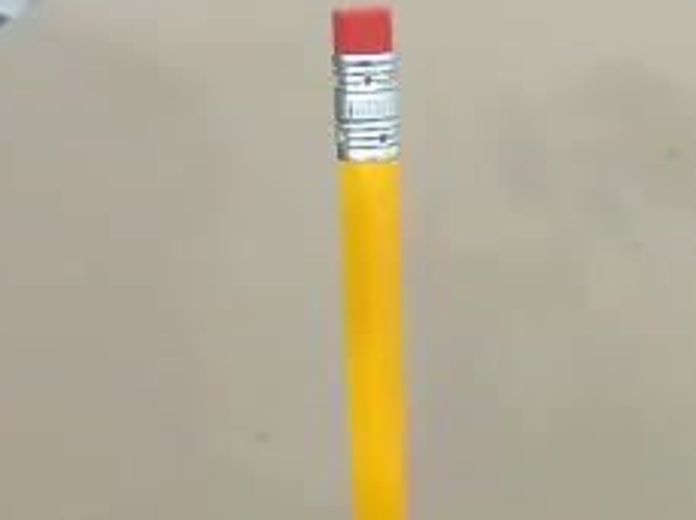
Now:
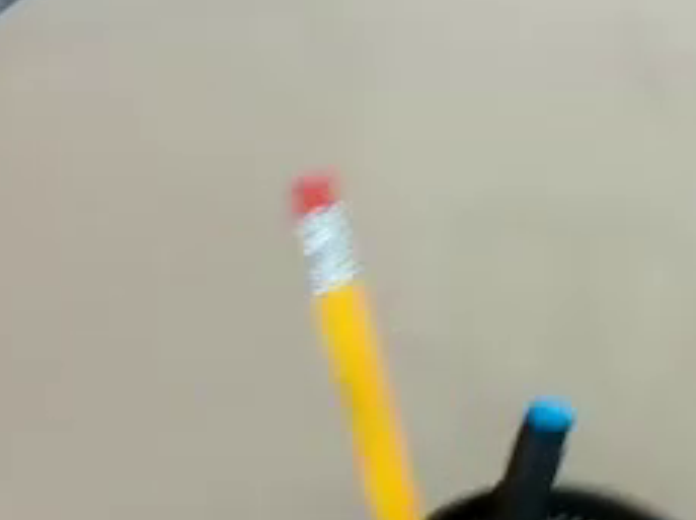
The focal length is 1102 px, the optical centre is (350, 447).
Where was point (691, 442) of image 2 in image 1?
out of view
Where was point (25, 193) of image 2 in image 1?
out of view
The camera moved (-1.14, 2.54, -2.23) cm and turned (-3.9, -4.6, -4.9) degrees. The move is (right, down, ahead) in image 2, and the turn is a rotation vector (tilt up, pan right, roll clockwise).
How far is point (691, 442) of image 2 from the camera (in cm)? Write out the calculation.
Match in image 1: out of view, so can't triangulate
Depth by eye ≈ 34.5 cm
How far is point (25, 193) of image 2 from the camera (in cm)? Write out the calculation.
Match in image 1: out of view, so can't triangulate
Depth by eye ≈ 35.9 cm
